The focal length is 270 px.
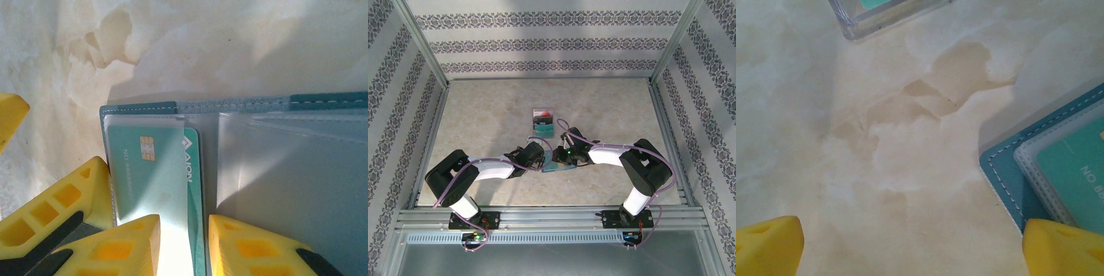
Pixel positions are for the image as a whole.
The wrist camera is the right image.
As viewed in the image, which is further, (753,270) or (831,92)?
(831,92)

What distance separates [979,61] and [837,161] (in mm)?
74

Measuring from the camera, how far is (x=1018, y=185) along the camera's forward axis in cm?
9.9

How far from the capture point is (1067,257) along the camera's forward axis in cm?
7.1

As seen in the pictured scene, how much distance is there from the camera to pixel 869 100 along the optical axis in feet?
0.389

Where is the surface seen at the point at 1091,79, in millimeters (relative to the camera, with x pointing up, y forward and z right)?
(23, 109, 69)

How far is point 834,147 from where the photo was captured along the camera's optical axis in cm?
11.6

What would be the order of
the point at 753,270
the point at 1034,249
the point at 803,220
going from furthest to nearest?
the point at 803,220, the point at 1034,249, the point at 753,270

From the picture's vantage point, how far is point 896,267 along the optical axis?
10.3 cm

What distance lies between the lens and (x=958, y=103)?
0.373 ft

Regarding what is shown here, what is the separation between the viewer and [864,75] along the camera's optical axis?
12.2 cm

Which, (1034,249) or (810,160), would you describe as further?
(810,160)

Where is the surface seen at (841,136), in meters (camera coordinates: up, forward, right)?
(0.001, 0.117, -0.034)

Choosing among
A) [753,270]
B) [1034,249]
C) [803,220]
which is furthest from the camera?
[803,220]

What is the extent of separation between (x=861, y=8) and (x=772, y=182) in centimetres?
8.5

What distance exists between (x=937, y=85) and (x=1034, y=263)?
0.246 ft

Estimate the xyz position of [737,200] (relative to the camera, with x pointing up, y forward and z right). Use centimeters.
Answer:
(-2.7, 11.6, -8.1)

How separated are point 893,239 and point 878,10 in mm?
98

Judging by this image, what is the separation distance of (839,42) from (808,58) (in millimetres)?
17

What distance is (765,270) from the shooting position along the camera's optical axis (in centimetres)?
7.2

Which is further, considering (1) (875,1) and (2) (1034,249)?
(1) (875,1)

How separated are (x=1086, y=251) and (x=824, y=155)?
3.86 inches

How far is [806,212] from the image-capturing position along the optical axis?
111mm
